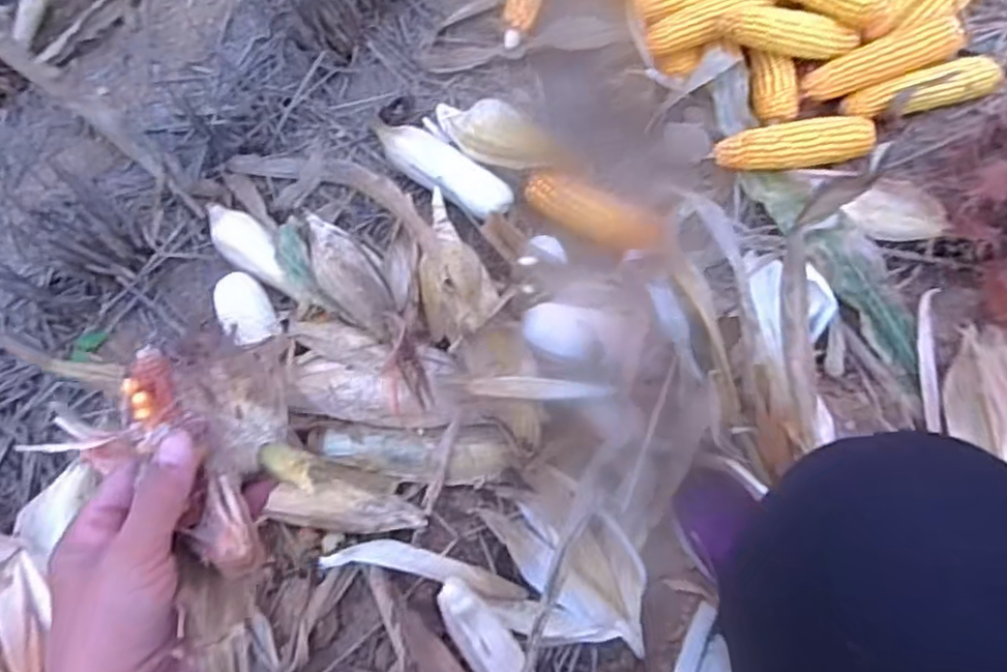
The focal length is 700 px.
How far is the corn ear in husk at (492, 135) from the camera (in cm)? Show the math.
Endpoints: (441, 104), (553, 168)
Physical size ≈ 15.4 cm
Apparent size = √((553 − 441)² + (168 − 104)²) = 129 px
Depth = focal length × physical size ÷ apparent size = 700 × 15.4 ÷ 129 = 83.6 cm
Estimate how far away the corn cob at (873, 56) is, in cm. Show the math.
Endpoints: (800, 89), (964, 29)
Physical size ≈ 21.6 cm
Apparent size = √((964 − 800)² + (89 − 29)²) = 175 px
Depth = focal length × physical size ÷ apparent size = 700 × 21.6 ÷ 175 = 86.4 cm
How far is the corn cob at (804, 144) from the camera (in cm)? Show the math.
Endpoints: (712, 156), (876, 135)
Physical size ≈ 20.1 cm
Apparent size = √((876 − 712)² + (156 − 135)²) = 165 px
Depth = focal length × physical size ÷ apparent size = 700 × 20.1 ÷ 165 = 85.3 cm
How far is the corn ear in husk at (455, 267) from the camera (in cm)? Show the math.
Endpoints: (432, 192), (500, 307)
Physical size ≈ 14.2 cm
Apparent size = √((500 − 432)² + (307 − 192)²) = 134 px
Depth = focal length × physical size ÷ apparent size = 700 × 14.2 ÷ 134 = 74.2 cm
